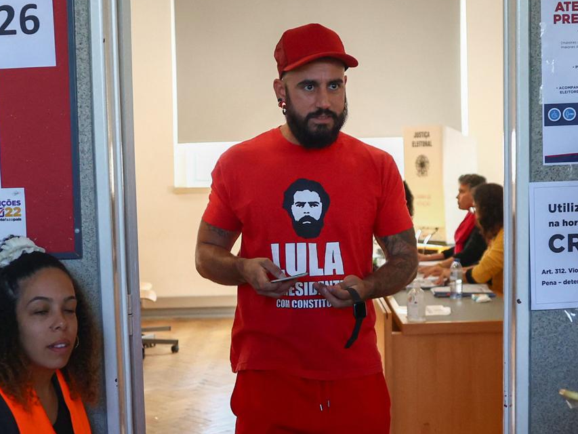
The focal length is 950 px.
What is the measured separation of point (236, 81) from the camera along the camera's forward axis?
28.5 ft

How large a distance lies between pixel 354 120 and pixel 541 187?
21.1ft

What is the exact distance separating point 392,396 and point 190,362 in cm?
303

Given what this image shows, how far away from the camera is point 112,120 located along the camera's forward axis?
7.48 feet

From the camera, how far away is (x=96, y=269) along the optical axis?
7.50ft

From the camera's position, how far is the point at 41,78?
2274mm

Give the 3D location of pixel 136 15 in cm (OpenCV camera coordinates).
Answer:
(-135, -178, 861)

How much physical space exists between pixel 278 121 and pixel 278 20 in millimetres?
888

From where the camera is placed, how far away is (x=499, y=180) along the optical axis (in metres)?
8.80

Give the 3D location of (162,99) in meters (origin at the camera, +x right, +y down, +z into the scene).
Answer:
(-1.13, -1.05, 8.68)

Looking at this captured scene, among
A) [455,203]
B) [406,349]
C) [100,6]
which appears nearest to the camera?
[100,6]

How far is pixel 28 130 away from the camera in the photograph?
2282 millimetres

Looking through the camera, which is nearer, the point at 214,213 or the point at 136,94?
the point at 214,213

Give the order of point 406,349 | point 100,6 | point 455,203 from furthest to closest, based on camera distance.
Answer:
point 455,203 > point 406,349 > point 100,6

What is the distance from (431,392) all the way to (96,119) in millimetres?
2508

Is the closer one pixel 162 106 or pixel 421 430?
pixel 421 430

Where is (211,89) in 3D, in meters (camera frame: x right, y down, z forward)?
(-0.70, -1.15, 8.70)

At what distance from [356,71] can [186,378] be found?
3394 millimetres

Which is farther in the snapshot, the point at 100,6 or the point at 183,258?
the point at 183,258

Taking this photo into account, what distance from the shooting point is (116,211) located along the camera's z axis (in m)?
2.31

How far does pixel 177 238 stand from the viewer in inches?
343

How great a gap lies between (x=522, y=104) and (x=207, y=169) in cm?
663

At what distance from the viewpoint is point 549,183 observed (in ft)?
7.43
